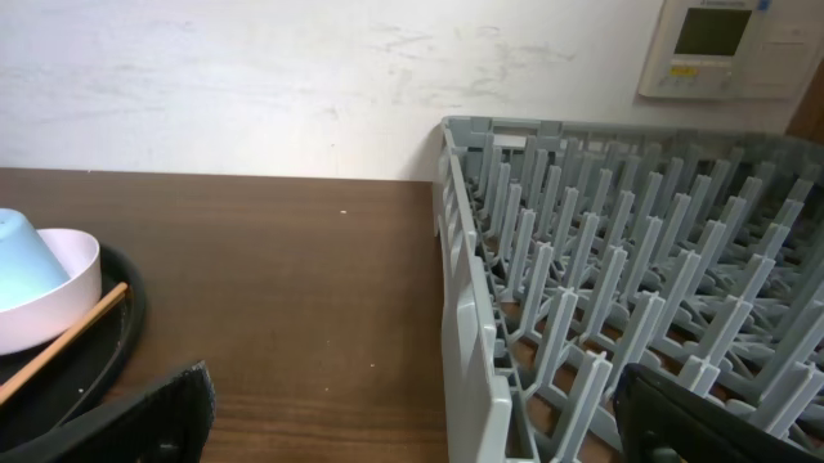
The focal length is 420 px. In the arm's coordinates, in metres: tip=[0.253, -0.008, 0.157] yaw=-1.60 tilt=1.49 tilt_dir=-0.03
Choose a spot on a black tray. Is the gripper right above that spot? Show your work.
Black tray: at (67, 387)
Spot straight below the gripper: below the image
Gap right in the image ~ -0.229 m
Gap up in the image ~ 0.125 m
Image right, in the arm's axes = (cos(yaw), sin(yaw)) = (cos(-1.60), sin(-1.60)) = (-0.029, -1.000)
Image up, in the arm's axes = (-sin(yaw), cos(yaw)) = (1.000, -0.029)
Move = gap right * image right + gap up * image up = -0.229 * (-0.029, -1.000) + 0.125 * (1.000, -0.029) = (0.132, 0.225) m
New position = tip + move = (0.253, -0.008) + (0.132, 0.225) = (0.385, 0.217) m
Distance to move = sqrt(0.132**2 + 0.225**2) = 0.261 m
Lined up (within 0.02 m)? 0.261 >= 0.02, so no
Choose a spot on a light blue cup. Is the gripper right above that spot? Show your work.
Light blue cup: at (32, 274)
Spot straight below the gripper: below the image
Gap right in the image ~ -0.274 m
Gap up in the image ~ 0.180 m
Image right, in the arm's axes = (cos(yaw), sin(yaw)) = (cos(-1.60), sin(-1.60)) = (-0.029, -1.000)
Image up, in the arm's axes = (-sin(yaw), cos(yaw)) = (1.000, -0.029)
Move = gap right * image right + gap up * image up = -0.274 * (-0.029, -1.000) + 0.180 * (1.000, -0.029) = (0.188, 0.269) m
New position = tip + move = (0.253, -0.008) + (0.188, 0.269) = (0.441, 0.261) m
Distance to move = sqrt(0.188**2 + 0.269**2) = 0.328 m
Lined up (within 0.02 m)? 0.328 >= 0.02, so no
